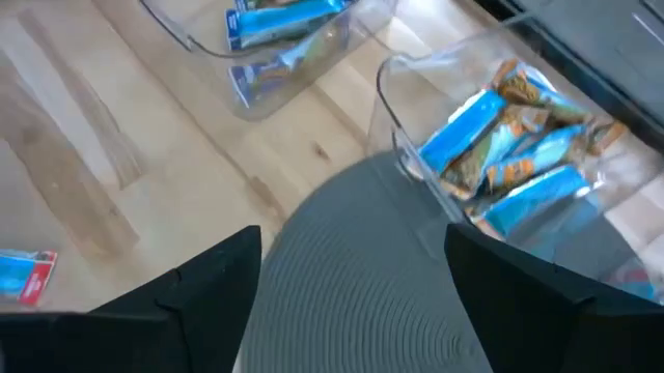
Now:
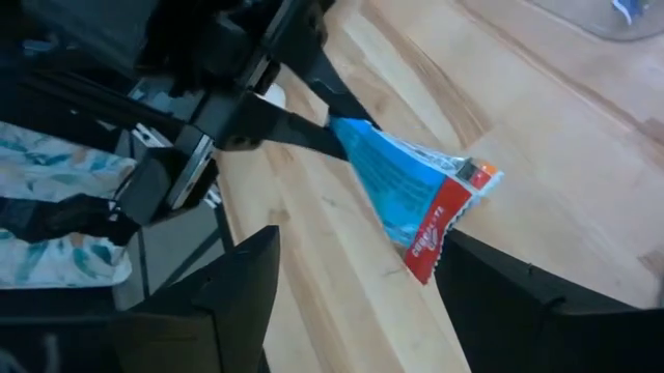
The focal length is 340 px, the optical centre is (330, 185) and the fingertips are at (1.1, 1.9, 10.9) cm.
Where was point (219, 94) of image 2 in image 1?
out of view
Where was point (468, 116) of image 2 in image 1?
[129, 158]
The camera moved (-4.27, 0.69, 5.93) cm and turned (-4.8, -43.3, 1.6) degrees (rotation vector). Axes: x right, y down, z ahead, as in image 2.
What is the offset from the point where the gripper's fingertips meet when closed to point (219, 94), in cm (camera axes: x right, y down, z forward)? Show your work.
Match in image 1: out of view, so can't triangulate
Estimated depth ≈ 15.2 cm
Right of the camera = (x − centre x) × depth ÷ focal length = (219 − 330) × 15.2 ÷ 340 = -5.0 cm
Down from the camera = (y − centre y) × depth ÷ focal length = (94 − 185) × 15.2 ÷ 340 = -4.1 cm
From the fingertips = (right, down, depth) − fingertips = (-5.0, -4.1, 15.2) − (1.1, 1.9, 10.9) = (-6.1, -6.0, 4.3) cm
Would the fingertips close on that exact spot? no
